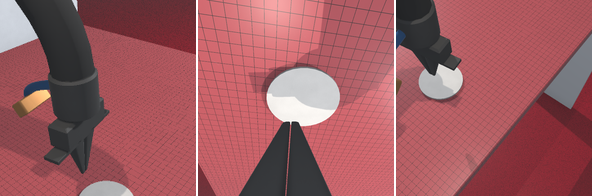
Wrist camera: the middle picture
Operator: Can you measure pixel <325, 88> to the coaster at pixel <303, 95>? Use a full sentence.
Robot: The real-world distance between pixel <325, 88> and the coaster at pixel <303, 95> is approximately 30mm.
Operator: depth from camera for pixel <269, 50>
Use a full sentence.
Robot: The depth of pixel <269, 50> is 155mm.
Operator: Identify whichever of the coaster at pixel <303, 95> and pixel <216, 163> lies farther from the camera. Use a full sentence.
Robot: Of the coaster at pixel <303, 95> and pixel <216, 163>, the one farther from the camera is pixel <216, 163>.
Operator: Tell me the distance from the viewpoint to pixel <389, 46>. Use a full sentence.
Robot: Pixel <389, 46> lies at roughly 150mm from the camera.
